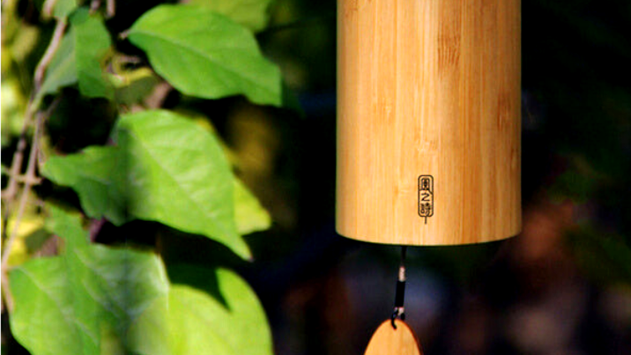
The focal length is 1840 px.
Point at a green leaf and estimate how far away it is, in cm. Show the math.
Location: (90, 305)
Opposite edges: (11, 285), (166, 326)
Size in the image = √((166 − 11)² + (326 − 285)²) = 160 px
Real size ≈ 6.0 cm
Distance = focal length × real size ÷ size in the image = 1840 × 6.0 ÷ 160 = 69.0 cm
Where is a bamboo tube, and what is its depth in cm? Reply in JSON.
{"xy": [428, 7], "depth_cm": 63.8}
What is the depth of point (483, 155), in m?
0.653
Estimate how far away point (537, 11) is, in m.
0.855
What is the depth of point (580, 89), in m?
0.874
